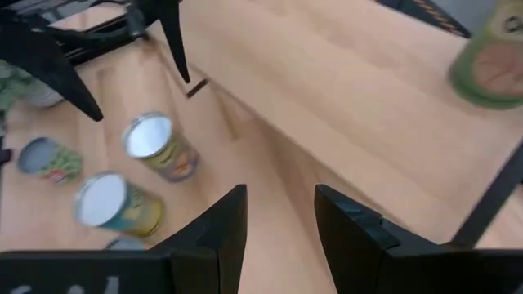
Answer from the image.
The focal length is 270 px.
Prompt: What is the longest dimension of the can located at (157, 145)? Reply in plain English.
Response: I'd guess 11.1 centimetres.

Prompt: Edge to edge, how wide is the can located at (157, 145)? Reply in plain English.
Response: Roughly 5.9 centimetres.

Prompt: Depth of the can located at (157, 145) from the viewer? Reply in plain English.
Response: Maybe 33.3 centimetres.

